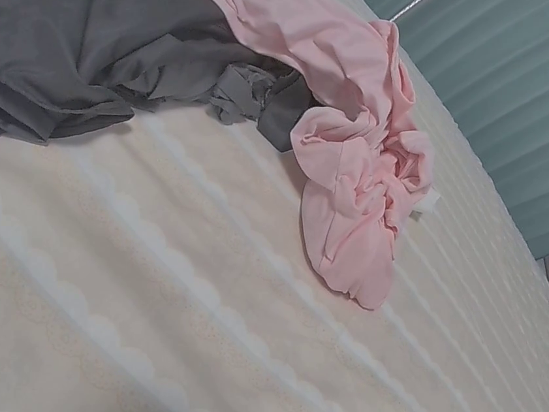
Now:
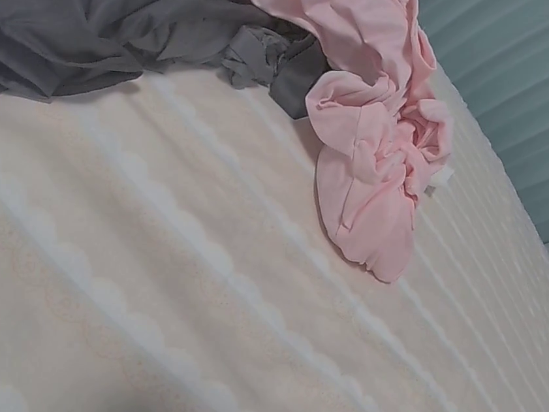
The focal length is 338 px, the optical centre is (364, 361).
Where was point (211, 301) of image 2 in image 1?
[199, 334]
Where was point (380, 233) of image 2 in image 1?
[361, 264]
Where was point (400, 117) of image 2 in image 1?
[383, 149]
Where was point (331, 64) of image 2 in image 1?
[316, 98]
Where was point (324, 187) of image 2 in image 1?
[309, 219]
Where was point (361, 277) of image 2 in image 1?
[345, 305]
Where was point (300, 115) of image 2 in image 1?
[286, 149]
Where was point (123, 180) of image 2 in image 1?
[117, 221]
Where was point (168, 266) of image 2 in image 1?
[159, 302]
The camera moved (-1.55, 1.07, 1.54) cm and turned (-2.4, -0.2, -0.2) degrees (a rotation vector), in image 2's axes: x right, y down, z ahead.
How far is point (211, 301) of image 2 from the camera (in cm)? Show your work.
In image 1: (199, 334)
Lens distortion: too large to triangulate
Depth ≈ 20.8 cm
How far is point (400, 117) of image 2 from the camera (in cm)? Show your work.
In image 1: (383, 149)
Lens distortion: too large to triangulate
Depth ≈ 31.5 cm
